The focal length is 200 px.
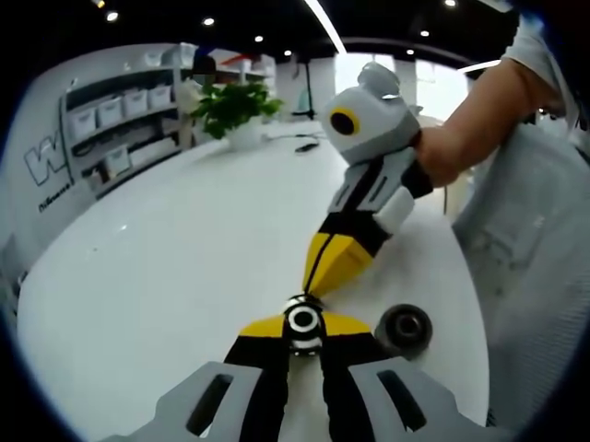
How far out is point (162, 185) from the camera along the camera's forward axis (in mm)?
483

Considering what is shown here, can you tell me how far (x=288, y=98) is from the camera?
388.8cm

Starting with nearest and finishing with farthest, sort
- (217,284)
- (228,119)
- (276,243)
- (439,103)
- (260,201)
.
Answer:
(217,284), (276,243), (260,201), (228,119), (439,103)

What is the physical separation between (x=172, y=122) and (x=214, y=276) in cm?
290.4

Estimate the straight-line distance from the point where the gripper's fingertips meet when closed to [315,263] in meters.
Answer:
0.041

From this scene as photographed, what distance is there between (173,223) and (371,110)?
0.320 m

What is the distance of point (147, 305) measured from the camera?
14.6cm

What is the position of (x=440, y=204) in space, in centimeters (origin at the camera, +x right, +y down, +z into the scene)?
(23.9, -3.4, 26.6)

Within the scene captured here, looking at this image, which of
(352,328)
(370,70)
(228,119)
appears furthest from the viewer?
(228,119)

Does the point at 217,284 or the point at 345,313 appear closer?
the point at 345,313

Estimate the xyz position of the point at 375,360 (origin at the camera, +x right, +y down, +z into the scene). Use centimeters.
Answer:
(3.0, 5.3, 5.8)

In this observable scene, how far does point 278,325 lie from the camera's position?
0.313 feet

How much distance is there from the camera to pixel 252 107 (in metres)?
0.604

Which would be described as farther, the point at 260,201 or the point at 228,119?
the point at 228,119

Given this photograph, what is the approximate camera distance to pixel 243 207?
300 mm

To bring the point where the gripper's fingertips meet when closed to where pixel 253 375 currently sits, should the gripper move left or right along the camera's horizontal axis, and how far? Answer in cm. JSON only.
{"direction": "left", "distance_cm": 2.0}

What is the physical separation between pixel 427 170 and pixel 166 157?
8.740ft

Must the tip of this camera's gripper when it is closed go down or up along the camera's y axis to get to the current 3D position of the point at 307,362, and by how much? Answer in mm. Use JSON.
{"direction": "down", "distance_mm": 35}

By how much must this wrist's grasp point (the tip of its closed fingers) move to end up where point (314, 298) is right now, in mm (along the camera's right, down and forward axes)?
(9, -3, 24)

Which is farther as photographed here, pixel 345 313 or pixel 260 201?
pixel 260 201

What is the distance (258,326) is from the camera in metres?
0.091

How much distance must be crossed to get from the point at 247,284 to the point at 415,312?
0.145 metres

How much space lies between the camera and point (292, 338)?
0.110 metres

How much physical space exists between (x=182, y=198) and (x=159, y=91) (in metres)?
2.132

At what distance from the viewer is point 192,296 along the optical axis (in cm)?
16.1

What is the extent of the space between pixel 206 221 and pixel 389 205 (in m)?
0.255

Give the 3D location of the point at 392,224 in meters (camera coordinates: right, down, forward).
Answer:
(0.064, 0.000, 0.122)
